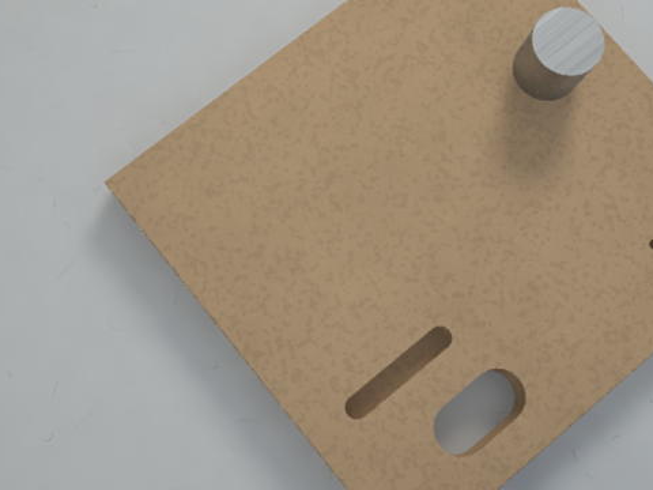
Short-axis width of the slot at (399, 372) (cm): 1.0
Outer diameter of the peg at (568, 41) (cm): 2.9
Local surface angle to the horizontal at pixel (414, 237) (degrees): 0
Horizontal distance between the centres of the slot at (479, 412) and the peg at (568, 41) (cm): 15.1
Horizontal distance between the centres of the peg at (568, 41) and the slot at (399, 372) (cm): 14.7
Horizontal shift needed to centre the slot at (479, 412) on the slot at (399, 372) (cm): 3.6
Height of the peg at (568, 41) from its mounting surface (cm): 2.9
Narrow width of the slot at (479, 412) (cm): 2.2
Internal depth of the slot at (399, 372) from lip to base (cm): 1.0
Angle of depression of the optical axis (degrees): 78
